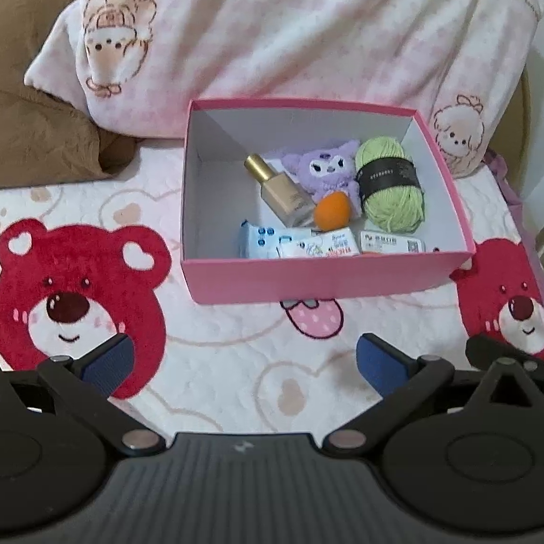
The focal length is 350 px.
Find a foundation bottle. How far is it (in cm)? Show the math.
Pixel: (278, 190)
Opposite edges: (264, 201), (290, 178)
Size in pixels = sqrt((290 - 264)**2 + (201 - 178)**2) = 35 px
True size ~ 4.2 cm
Distance from the camera = focal length * true size / size in pixels = 350 * 4.2 / 35 = 42.0 cm
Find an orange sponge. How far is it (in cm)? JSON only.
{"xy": [331, 210], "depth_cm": 37.7}
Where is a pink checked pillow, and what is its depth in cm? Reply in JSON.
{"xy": [285, 35], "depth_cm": 33.8}
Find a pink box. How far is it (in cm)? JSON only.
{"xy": [313, 285], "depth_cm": 34.3}
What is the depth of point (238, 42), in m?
0.344
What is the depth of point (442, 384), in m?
0.078
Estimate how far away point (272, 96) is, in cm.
40.0
